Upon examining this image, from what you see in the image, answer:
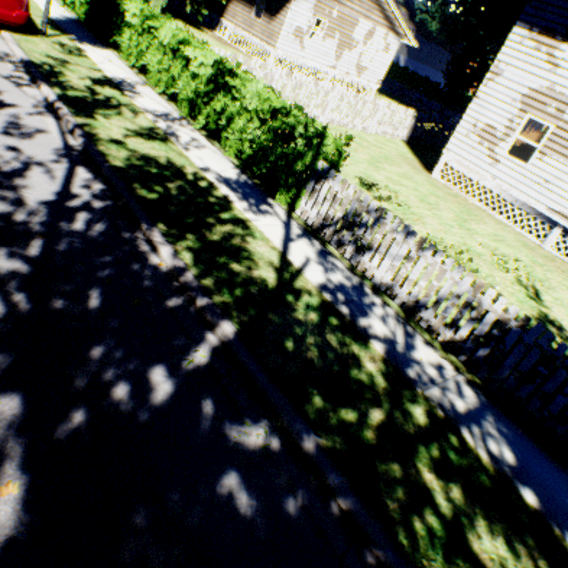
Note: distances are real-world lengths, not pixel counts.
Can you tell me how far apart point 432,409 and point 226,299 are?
2.97 metres

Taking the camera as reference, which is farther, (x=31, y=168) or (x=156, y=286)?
(x=31, y=168)

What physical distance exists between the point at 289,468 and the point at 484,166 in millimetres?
15260

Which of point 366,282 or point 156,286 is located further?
point 366,282

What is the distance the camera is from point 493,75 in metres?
15.9

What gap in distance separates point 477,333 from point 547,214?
10.5m

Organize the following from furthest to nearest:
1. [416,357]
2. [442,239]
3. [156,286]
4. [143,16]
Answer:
[143,16], [442,239], [416,357], [156,286]

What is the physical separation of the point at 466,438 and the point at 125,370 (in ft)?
13.3

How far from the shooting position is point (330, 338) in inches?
249

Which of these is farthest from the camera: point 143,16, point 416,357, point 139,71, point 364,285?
point 139,71

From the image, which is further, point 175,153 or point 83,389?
point 175,153

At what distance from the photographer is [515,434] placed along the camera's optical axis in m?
6.21

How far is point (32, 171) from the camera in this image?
707 centimetres

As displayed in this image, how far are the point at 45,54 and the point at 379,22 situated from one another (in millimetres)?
23513

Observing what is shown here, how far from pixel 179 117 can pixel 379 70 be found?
2416 centimetres

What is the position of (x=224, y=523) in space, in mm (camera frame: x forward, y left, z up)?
(3936, 469, -1904)

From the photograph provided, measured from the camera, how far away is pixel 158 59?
12.5 meters

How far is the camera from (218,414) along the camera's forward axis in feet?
15.7

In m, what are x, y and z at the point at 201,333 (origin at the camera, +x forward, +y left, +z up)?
(5.63, 0.98, -0.56)

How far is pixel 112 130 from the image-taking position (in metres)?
9.23

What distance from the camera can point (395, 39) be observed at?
98.8 ft

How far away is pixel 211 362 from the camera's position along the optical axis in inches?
209

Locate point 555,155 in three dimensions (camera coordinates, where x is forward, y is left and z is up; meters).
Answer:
(14.76, -9.03, 4.29)
